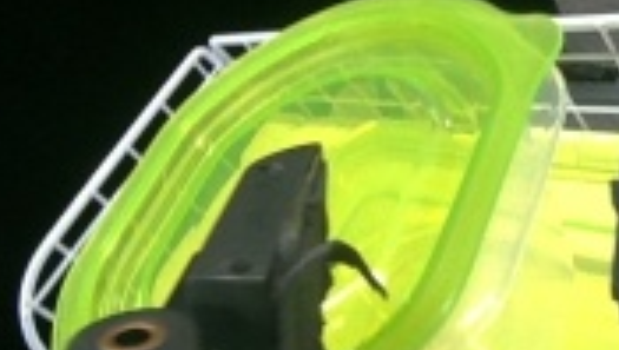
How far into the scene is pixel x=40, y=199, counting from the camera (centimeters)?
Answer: 119.2 cm
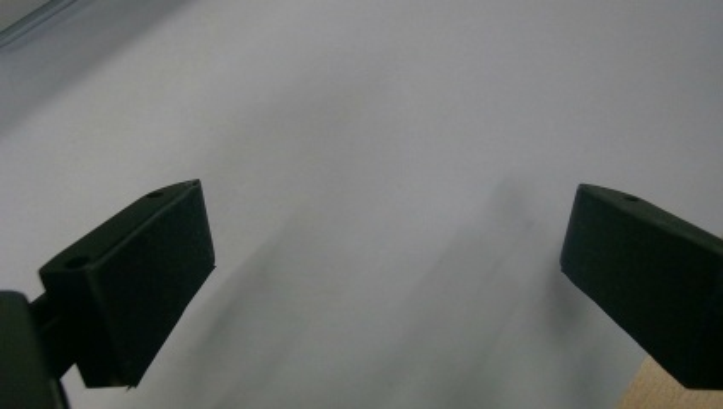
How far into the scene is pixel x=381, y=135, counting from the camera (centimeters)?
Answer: 13.2 cm
